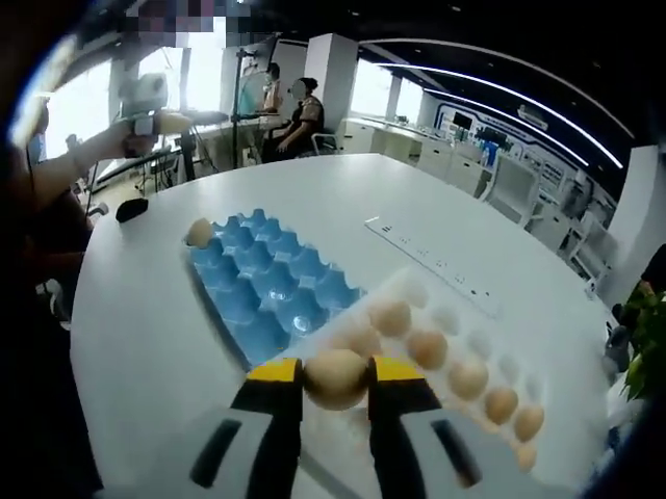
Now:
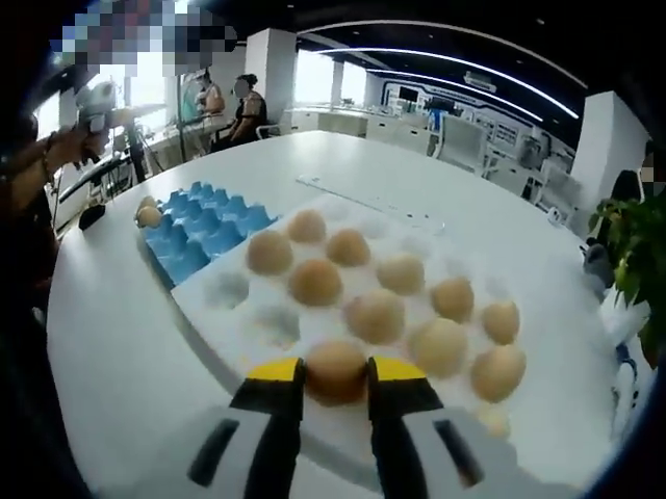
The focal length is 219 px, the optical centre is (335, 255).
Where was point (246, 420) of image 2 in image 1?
on the gripper
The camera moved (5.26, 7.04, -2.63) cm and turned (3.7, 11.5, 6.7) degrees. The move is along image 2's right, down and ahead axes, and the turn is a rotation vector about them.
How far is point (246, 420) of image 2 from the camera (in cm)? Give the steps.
Match in image 1: it moves with the camera, so can't triangulate
Depth ≈ 4.8 cm
